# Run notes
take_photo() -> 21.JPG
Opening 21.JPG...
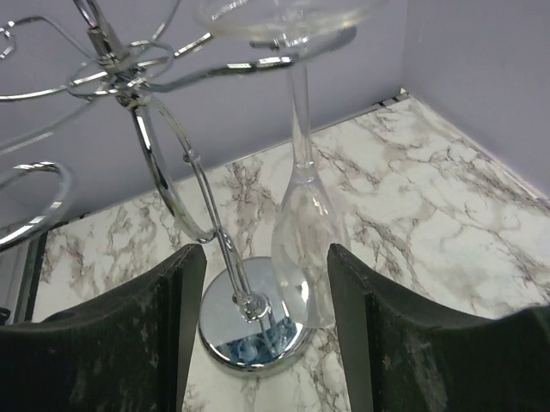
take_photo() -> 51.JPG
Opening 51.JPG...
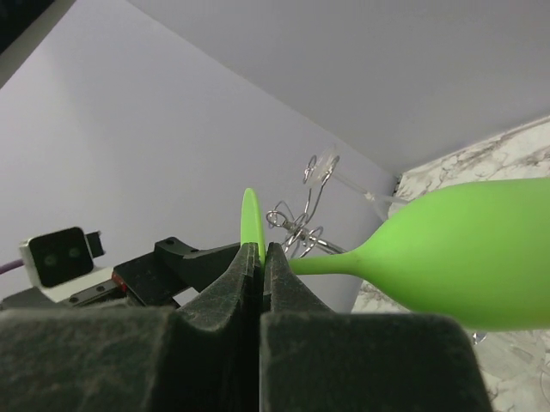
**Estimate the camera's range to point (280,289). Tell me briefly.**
Close to 9.1 centimeters.

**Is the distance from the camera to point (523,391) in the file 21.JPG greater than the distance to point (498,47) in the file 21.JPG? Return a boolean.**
false

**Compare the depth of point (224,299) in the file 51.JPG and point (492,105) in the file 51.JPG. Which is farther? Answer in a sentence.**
Point (492,105) in the file 51.JPG is the farther one.

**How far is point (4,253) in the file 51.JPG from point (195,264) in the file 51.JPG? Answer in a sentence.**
It's about 60.2 centimeters.

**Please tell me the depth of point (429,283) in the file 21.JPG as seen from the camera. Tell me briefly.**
39.6 centimeters or so.

